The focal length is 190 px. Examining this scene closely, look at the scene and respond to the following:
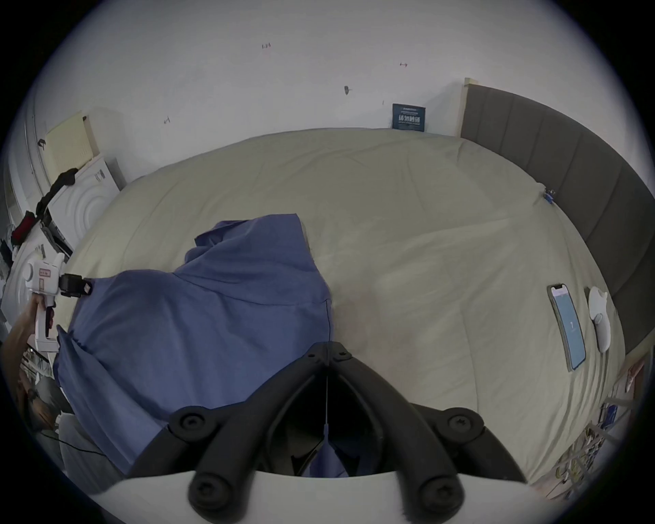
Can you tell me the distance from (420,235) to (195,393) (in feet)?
1.068

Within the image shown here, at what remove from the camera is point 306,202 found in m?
0.311

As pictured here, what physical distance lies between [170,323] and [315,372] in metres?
0.205

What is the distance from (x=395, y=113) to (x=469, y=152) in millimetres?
447

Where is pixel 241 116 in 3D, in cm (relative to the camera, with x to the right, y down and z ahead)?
(-41.8, -71.1, 70.7)

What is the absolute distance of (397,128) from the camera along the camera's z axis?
2.524 ft

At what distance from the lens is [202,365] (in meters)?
0.153

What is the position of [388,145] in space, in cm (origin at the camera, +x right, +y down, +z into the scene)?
(17.8, -34.5, 48.8)

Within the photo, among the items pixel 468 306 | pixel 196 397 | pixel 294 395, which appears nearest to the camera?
pixel 294 395

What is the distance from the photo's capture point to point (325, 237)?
254mm

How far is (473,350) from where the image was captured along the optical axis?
0.147 metres

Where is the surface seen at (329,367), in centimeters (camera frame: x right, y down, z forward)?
(0.1, 5.0, 8.5)

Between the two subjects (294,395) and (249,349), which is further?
(249,349)

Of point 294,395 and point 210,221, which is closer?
point 294,395

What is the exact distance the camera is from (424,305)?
0.185 m

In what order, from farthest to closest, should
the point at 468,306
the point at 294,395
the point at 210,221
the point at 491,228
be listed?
the point at 210,221, the point at 491,228, the point at 468,306, the point at 294,395

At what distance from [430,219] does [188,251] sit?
367 millimetres

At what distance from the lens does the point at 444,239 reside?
237 millimetres

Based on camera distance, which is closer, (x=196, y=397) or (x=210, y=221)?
(x=196, y=397)

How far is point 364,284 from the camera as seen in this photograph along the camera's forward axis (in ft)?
0.676

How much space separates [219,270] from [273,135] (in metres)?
0.764

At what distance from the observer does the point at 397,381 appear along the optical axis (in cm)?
14.2

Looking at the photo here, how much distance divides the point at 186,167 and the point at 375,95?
0.886 m
